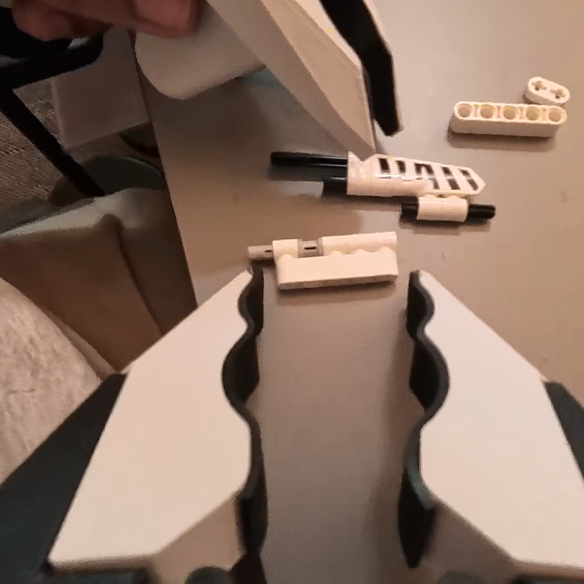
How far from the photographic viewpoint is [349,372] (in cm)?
15.3

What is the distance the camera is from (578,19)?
18.9cm

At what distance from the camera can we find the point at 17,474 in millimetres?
76

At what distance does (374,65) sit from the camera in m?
0.16

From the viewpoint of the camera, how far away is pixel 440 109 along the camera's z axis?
0.18 metres

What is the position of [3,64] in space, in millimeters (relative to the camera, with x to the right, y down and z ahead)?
(-130, -103, 247)

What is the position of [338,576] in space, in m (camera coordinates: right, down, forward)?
(0.014, 0.082, 0.135)

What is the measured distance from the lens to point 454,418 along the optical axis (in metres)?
0.08

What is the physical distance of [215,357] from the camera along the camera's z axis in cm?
9.8

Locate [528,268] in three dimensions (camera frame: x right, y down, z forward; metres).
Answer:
(0.081, -0.007, 0.159)

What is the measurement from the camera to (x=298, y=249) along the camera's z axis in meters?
0.16

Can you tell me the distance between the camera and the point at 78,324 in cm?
24.7
